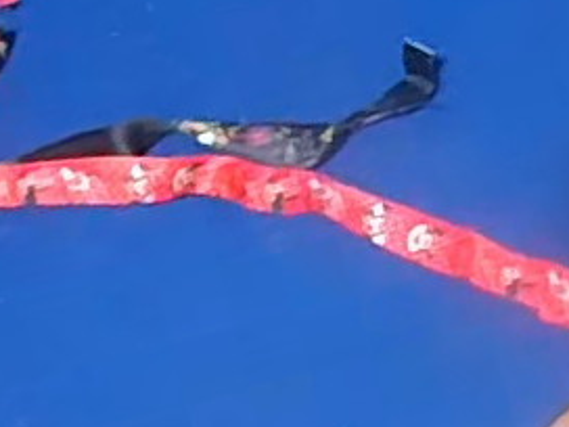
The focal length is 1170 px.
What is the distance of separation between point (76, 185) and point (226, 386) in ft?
0.369

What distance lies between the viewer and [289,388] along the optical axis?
460 millimetres

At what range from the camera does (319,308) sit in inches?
18.30

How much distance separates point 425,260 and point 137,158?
0.433 ft

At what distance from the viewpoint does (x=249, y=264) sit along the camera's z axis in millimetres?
474

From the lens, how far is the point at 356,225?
47.6 cm

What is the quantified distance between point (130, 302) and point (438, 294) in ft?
0.403

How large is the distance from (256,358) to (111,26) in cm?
18.0

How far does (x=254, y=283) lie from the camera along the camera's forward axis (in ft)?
1.546

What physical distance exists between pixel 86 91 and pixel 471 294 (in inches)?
7.77

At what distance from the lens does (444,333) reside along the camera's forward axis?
1.506 feet

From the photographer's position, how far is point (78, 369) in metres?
0.477

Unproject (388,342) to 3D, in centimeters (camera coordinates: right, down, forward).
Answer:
(4.1, 5.1, 46.0)

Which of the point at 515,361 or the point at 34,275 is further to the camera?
the point at 34,275

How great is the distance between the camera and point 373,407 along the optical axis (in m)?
0.456

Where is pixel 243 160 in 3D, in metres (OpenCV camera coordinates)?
(-0.017, -0.022, 0.497)

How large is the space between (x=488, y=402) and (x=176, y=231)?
144 millimetres

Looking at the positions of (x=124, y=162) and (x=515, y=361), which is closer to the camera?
(x=515, y=361)

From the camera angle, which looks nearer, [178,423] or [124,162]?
[178,423]

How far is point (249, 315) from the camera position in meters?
0.468

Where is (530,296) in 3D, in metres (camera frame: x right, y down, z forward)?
(0.097, 0.033, 0.457)
